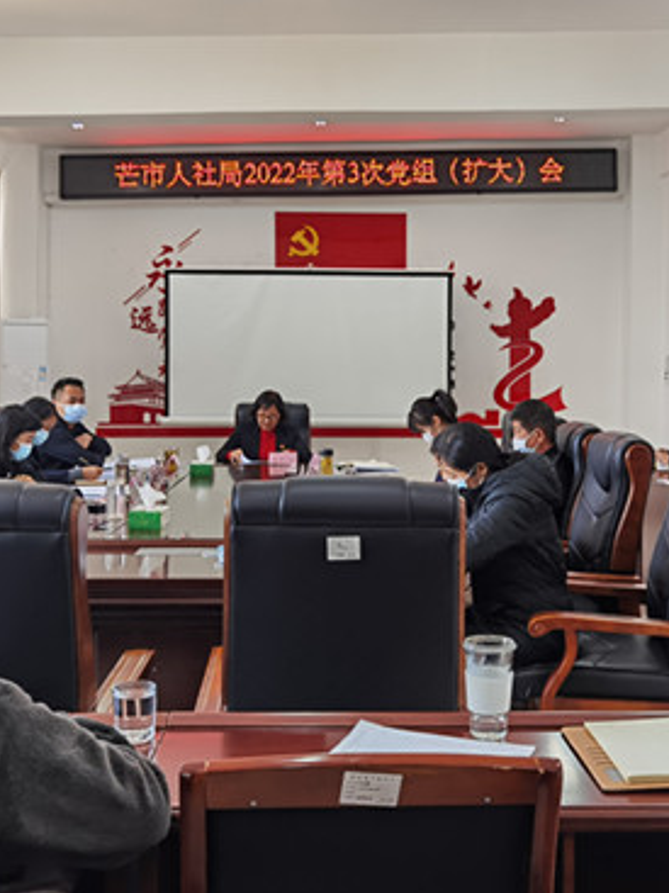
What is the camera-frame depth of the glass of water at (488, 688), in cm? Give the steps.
Edges: (488, 634), (488, 739)
Physical size across the view ~ 17.6 cm
Size in pixels = 739 - 634 = 105 px
Focal length ~ 1140 px
Distance from the camera = focal length * physical size / size in pixels = 1140 * 17.6 / 105 = 191.1 cm
